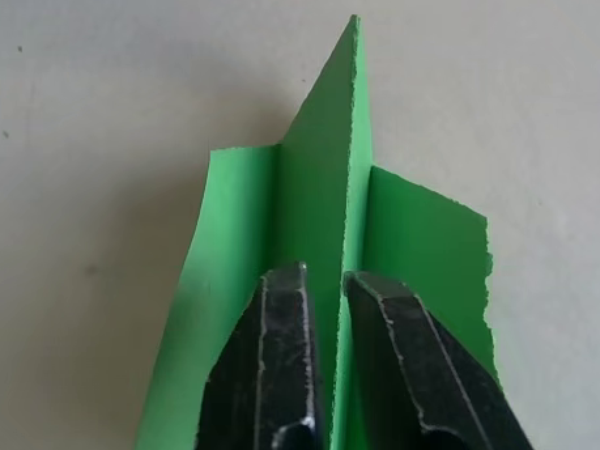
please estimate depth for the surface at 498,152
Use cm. ~17.5 centimeters.
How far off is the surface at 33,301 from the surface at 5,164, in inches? ~1.8 inches.
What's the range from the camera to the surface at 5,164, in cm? ~14.6 centimeters.
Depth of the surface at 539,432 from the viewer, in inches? ~5.0 inches.
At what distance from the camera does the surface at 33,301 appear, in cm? ~12.7 centimeters.
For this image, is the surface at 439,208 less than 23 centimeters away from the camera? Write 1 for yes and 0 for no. 1
